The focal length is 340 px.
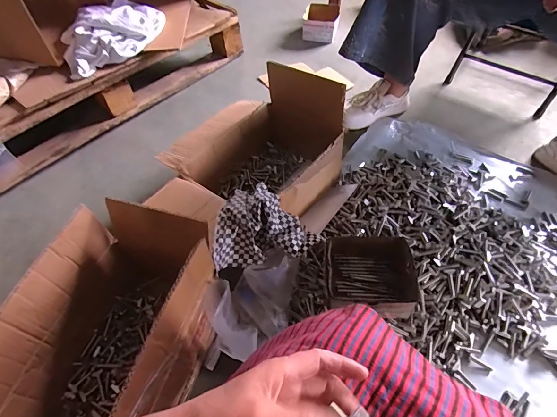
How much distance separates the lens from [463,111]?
3.722ft

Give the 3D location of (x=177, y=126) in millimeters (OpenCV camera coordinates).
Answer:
(-360, -292, 1199)

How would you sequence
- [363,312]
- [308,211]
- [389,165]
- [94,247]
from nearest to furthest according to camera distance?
[363,312]
[94,247]
[308,211]
[389,165]

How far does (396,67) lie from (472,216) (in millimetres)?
478

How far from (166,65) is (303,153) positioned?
25.13 inches

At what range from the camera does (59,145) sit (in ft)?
3.560

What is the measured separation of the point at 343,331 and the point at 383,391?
64 mm

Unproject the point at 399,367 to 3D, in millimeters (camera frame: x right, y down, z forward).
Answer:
(118, 154, 326)

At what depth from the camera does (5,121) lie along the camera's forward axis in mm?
914

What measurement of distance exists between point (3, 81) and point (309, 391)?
3.815ft

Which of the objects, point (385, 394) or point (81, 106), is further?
point (81, 106)

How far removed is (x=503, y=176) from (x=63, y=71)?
1378 mm

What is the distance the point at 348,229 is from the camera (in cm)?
78.4

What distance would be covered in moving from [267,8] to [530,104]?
130.8cm

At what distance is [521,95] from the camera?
1.190 metres

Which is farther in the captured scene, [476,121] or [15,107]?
[476,121]

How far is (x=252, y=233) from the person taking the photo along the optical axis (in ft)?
2.116

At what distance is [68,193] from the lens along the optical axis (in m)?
1.016

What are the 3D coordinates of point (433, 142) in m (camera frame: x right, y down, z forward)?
(0.483, -0.205, 1.048)

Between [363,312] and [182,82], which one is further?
[182,82]

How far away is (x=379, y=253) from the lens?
0.655m

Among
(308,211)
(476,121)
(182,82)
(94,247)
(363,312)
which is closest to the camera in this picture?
(363,312)

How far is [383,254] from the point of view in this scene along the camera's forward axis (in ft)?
2.126
